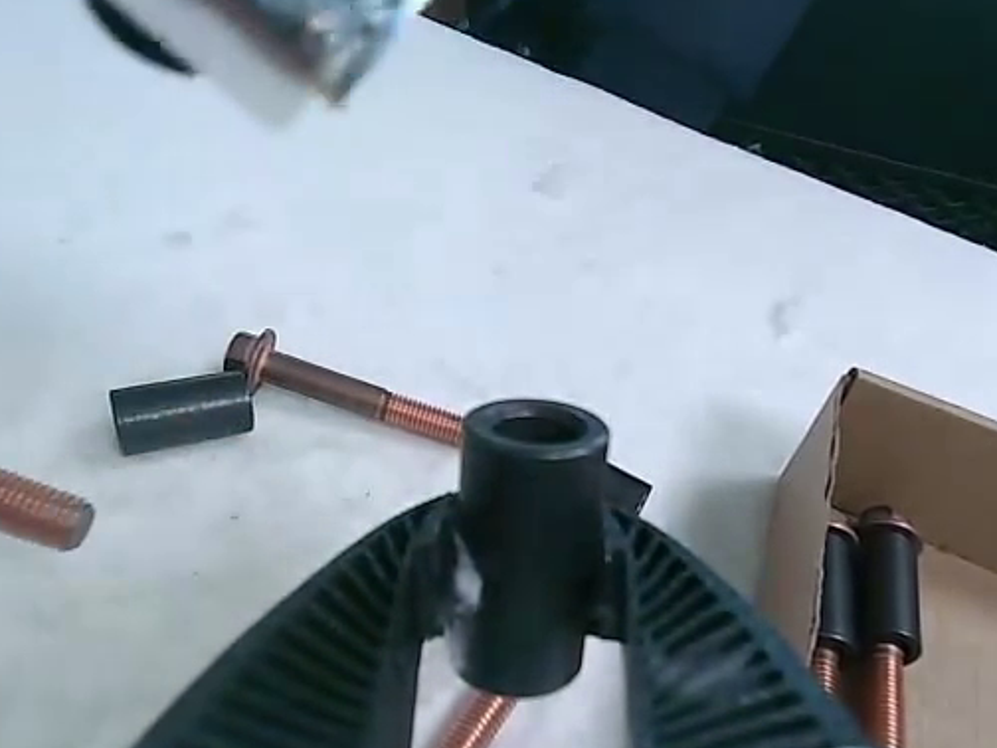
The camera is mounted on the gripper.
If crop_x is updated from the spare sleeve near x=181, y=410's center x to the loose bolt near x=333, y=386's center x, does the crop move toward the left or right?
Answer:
right
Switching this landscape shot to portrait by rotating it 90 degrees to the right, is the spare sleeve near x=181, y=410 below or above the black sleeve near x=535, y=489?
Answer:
above
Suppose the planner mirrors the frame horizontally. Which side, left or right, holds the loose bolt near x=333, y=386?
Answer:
right
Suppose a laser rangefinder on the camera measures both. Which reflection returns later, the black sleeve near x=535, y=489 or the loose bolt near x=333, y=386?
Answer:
the loose bolt
